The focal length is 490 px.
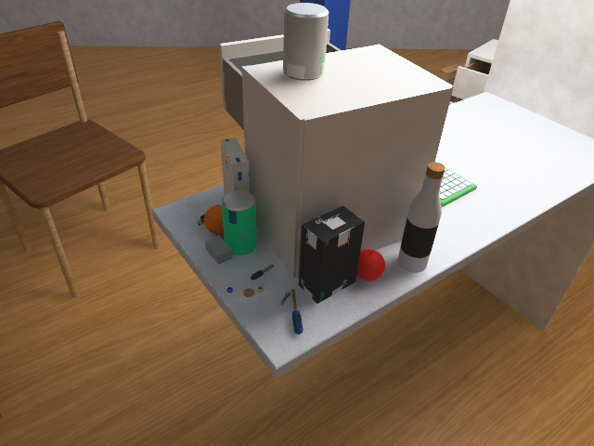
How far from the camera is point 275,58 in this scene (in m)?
1.082

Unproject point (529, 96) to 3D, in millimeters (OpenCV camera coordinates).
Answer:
(736, -401, 1550)

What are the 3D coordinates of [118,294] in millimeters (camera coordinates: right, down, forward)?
(-692, 275, 1899)

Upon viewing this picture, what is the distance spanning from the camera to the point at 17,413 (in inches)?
59.47

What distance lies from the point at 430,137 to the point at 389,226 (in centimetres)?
19.9

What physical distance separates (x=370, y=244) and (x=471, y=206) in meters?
0.313

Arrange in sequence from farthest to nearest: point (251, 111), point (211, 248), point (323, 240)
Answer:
point (211, 248), point (251, 111), point (323, 240)

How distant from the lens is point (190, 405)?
5.085 feet

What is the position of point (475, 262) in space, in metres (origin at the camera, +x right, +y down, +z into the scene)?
(0.724, 0.160, 1.985)

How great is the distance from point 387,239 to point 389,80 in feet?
1.073

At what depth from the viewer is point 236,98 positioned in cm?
102.8

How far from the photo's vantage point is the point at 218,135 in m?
2.878

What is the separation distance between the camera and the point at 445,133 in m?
1.431

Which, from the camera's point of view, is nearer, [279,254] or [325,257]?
[325,257]

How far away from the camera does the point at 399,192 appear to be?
3.124 ft

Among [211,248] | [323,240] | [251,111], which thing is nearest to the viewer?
[323,240]

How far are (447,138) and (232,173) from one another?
72.4cm

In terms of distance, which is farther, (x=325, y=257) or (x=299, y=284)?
(x=299, y=284)

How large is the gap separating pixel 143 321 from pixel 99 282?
0.289 m

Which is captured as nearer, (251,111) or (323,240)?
(323,240)

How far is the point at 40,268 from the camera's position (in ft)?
6.522

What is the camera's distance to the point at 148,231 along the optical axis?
2.189m

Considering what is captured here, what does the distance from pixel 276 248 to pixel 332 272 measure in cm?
16.2
